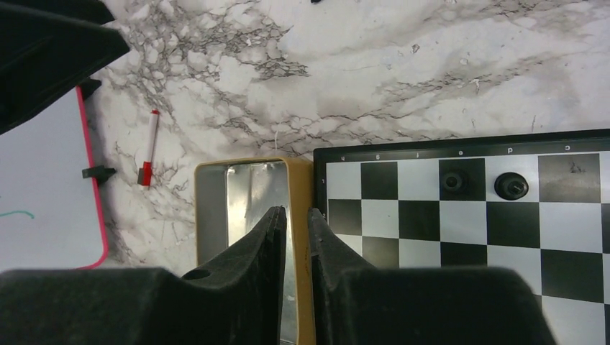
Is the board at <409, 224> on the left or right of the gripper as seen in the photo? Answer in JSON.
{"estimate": "right"}

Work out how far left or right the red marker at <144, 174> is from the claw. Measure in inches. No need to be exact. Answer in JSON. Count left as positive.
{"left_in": 9}

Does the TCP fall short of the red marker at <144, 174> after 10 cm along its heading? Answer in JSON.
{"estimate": true}

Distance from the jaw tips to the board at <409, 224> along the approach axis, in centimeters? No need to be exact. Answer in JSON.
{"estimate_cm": 5}

